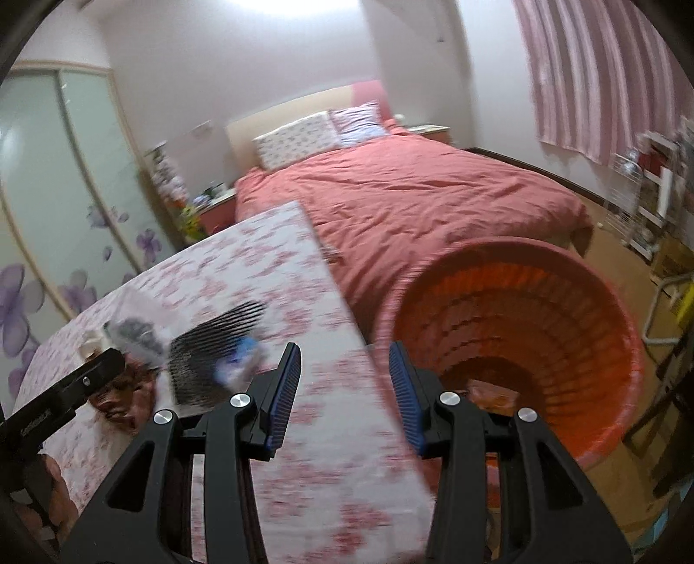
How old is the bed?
Can't tell from the photo.
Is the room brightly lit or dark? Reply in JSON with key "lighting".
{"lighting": "brightly lit"}
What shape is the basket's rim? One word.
Round
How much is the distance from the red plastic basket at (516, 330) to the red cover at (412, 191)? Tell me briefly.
About 833 mm.
